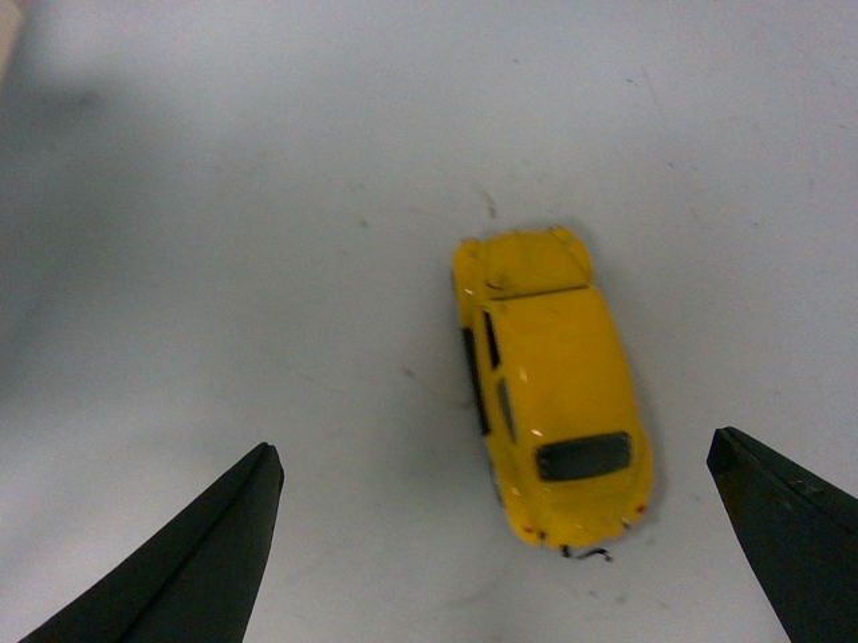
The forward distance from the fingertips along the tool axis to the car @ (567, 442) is 0.030 meters.
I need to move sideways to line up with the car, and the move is 0.028 meters right.
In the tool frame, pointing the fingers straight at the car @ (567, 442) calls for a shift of 0.028 meters right and 0.026 meters down.
